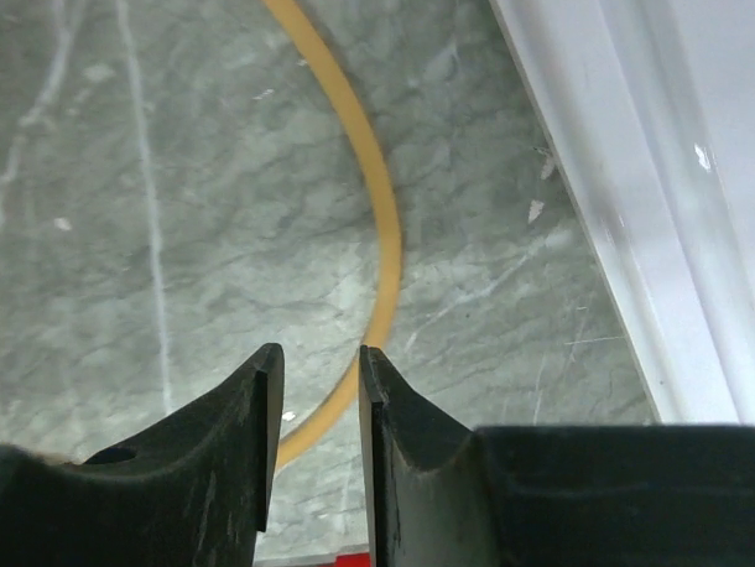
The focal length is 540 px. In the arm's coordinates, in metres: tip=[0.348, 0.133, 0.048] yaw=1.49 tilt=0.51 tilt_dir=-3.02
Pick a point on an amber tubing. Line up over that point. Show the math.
Amber tubing: at (311, 428)
Going straight down, the gripper lands at: (339, 301)
Gap right in the picture ≈ -0.012 m
Gap up in the picture ≈ -0.055 m
Picture right, in the arm's axes = (cos(yaw), sin(yaw)) = (cos(1.49), sin(1.49)) = (0.081, 0.997)
Picture up, in the arm's axes = (-sin(yaw), cos(yaw)) = (-0.997, 0.081)
Move = gap right × picture right + gap up × picture up = -0.012 × (0.081, 0.997) + (-0.055) × (-0.997, 0.081) = (0.054, -0.016) m
Goal = tip + move = (0.348, 0.133) + (0.054, -0.016) = (0.402, 0.117) m
Length of the move = √(0.054² + (-0.016)²) = 0.056 m
Lined up already (within 0.02 m)? 0.056 ≥ 0.02, so no
